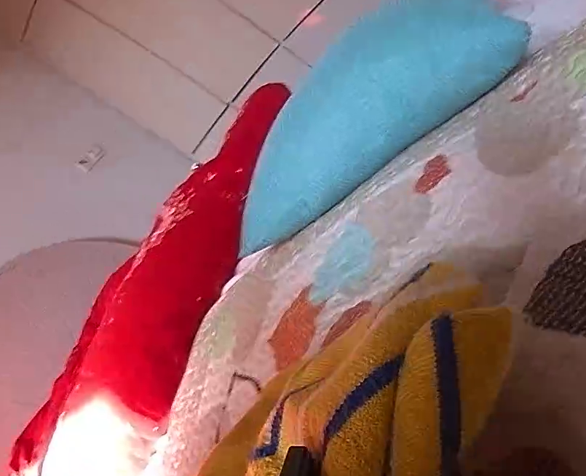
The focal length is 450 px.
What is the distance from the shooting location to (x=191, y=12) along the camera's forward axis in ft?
6.24

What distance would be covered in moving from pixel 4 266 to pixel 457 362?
182.9cm

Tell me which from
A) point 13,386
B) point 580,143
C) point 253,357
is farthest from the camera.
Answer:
point 13,386

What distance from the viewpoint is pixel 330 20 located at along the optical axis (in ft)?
5.98

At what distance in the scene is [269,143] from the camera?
57.2 centimetres

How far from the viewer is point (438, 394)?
0.10 m

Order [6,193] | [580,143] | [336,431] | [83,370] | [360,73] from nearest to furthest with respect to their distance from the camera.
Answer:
[336,431] < [580,143] < [360,73] < [83,370] < [6,193]

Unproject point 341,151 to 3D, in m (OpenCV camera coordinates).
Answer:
(0.050, -0.094, 0.479)

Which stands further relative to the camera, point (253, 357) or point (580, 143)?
point (253, 357)

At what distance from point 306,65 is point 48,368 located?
1656mm

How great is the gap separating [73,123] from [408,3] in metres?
2.10

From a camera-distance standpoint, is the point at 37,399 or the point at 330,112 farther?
the point at 37,399

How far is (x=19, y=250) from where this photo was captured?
1583 mm

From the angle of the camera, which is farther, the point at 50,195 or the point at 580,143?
the point at 50,195

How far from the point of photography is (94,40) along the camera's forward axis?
2052mm

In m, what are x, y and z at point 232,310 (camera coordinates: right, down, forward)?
(-0.090, 0.104, 0.651)

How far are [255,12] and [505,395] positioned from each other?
204.0 centimetres

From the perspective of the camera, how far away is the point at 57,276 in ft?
5.30

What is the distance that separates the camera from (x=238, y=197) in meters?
0.90

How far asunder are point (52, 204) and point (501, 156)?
75.64 inches

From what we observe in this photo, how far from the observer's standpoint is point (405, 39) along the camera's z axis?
409 mm

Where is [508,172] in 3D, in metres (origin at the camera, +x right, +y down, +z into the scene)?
(0.150, -0.053, 0.293)

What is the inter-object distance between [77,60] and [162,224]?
1.81m
